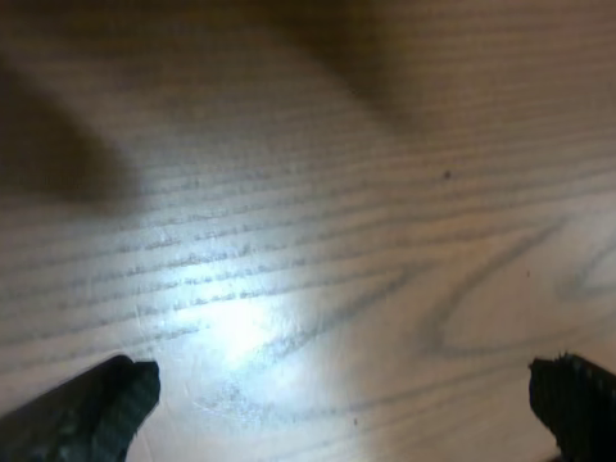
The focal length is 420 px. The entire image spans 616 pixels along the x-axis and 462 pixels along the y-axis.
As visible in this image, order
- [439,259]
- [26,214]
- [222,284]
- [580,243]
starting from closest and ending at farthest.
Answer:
[26,214] → [222,284] → [439,259] → [580,243]

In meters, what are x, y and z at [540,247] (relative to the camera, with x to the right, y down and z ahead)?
(0.118, 0.008, 0.201)

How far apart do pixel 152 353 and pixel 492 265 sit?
152mm

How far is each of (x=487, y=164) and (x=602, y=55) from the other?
0.071 m

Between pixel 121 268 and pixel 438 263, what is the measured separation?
0.411ft

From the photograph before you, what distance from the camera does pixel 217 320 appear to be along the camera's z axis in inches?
6.21

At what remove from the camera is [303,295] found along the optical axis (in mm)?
166

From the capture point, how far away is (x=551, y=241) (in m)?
0.202

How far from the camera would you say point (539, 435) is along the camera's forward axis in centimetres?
27.1

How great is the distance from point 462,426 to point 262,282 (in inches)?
6.44

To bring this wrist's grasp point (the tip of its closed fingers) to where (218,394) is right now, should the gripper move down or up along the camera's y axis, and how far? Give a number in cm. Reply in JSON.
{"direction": "down", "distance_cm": 3.2}

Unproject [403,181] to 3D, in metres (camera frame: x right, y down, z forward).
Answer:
(0.038, -0.019, 0.161)

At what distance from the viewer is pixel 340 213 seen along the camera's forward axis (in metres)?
0.157

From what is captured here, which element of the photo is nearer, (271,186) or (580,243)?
(271,186)

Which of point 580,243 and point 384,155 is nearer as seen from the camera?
point 384,155

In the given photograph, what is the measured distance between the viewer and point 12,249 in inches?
5.04

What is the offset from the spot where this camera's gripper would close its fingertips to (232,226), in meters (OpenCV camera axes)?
(-0.034, -0.035, 0.051)

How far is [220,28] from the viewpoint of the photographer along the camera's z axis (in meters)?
0.122

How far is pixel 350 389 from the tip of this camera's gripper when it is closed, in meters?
0.108

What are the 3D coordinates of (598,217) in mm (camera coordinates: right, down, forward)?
(155, -7, 207)

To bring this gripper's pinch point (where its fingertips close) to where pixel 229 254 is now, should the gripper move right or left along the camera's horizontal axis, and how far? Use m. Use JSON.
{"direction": "left", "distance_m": 0.036}

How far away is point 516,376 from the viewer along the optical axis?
0.236m

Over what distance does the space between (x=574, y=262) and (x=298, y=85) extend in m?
0.180

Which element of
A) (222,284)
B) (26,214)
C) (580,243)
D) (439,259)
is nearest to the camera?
(26,214)

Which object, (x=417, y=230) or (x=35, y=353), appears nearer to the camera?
(x=35, y=353)

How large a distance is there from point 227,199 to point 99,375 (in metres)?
0.071

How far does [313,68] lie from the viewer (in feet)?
0.441
